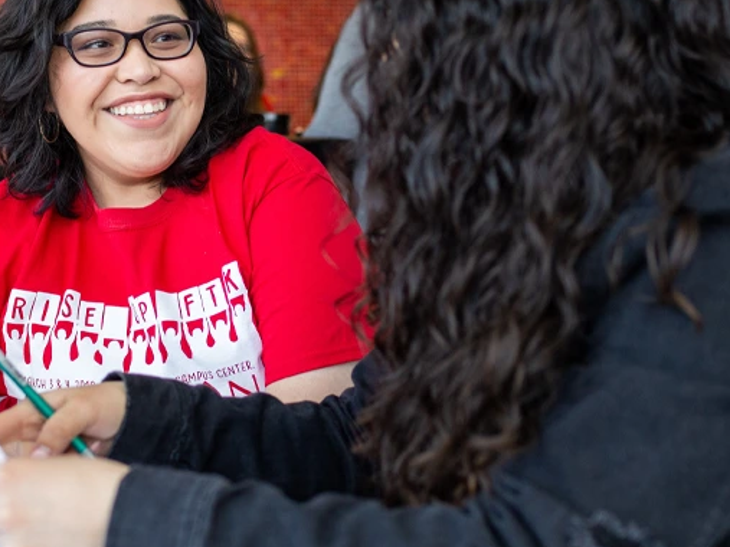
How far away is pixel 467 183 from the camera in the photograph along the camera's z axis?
2.59 ft

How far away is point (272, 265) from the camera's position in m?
1.47

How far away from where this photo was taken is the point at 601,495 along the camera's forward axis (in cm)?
67

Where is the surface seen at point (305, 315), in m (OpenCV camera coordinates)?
(-0.07, 0.05, 1.43)

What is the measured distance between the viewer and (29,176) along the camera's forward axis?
1570 millimetres

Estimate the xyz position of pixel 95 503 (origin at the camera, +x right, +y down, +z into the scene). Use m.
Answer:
(-0.17, 0.14, 0.72)

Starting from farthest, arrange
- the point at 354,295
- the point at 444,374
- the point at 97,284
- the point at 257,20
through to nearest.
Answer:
the point at 257,20, the point at 97,284, the point at 354,295, the point at 444,374

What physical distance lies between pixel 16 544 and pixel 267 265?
788 millimetres

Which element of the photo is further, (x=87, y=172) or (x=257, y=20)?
(x=257, y=20)

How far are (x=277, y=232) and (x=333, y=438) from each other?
427 millimetres

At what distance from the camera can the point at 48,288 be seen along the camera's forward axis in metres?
1.48

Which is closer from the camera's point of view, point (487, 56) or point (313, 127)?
point (487, 56)

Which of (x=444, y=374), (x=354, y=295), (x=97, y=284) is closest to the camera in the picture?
(x=444, y=374)

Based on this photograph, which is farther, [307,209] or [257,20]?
[257,20]

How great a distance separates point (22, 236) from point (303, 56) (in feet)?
20.2

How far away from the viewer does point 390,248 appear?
33.6 inches

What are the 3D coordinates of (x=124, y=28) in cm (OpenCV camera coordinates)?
(-33, -33, 154)

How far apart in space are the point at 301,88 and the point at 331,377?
631 cm

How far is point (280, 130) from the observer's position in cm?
301

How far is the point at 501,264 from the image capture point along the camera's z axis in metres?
0.76

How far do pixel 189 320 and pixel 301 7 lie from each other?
629 centimetres

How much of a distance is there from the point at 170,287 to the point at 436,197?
752mm

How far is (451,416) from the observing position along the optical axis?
0.78 meters
